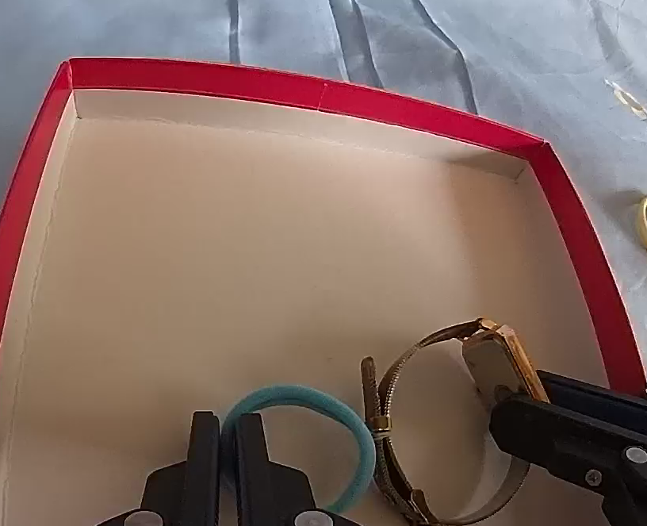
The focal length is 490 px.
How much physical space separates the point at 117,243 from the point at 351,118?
10.2 cm

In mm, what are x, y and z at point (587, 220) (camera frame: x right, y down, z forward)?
(115, -20, 189)

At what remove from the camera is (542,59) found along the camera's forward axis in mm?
326

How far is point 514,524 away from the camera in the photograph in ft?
0.437

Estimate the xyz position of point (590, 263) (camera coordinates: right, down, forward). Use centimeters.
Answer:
(11.4, -0.2, 18.5)

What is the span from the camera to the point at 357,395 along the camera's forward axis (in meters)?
0.143

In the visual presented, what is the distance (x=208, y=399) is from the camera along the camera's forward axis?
12.8cm

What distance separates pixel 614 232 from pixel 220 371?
24.2 centimetres

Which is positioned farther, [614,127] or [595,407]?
[614,127]

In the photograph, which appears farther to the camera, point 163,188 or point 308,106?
point 308,106

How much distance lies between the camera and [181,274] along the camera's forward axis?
0.145 meters

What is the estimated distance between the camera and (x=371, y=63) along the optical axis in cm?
28.1

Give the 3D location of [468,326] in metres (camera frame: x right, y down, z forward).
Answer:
(0.047, 0.019, 0.149)

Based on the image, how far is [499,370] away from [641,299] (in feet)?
0.476

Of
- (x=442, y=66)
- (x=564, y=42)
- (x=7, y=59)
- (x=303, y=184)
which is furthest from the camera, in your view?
(x=564, y=42)

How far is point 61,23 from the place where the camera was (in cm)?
23.9

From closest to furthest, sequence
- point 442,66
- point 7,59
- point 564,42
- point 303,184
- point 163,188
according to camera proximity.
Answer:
point 163,188, point 303,184, point 7,59, point 442,66, point 564,42

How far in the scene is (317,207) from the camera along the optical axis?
0.578 ft

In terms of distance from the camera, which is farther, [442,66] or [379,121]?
[442,66]

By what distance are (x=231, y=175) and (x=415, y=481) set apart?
0.389 ft

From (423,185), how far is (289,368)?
0.101m

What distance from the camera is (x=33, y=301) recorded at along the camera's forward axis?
0.406ft

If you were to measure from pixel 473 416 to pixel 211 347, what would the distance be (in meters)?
0.087
